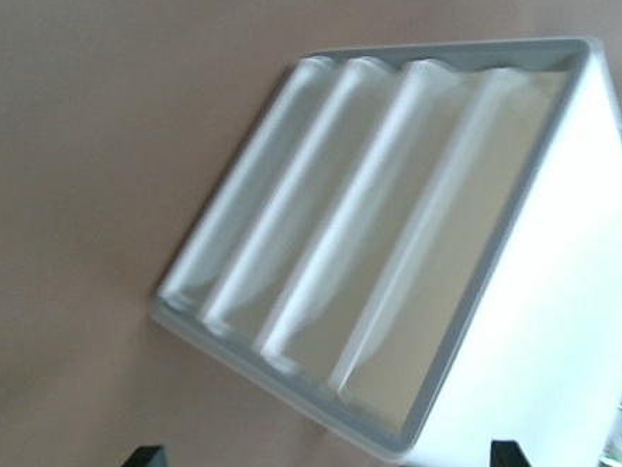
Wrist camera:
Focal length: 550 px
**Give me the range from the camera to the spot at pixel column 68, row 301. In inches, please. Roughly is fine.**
I'd say 17 inches.

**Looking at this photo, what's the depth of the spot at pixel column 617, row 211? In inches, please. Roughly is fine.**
The depth is 16 inches.

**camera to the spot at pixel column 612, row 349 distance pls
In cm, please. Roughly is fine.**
Its depth is about 46 centimetres.

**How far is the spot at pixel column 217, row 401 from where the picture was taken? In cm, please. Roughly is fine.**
Depth: 55 centimetres.

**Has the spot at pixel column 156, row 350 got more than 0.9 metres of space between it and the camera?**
No

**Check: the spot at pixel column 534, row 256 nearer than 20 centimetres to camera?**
No

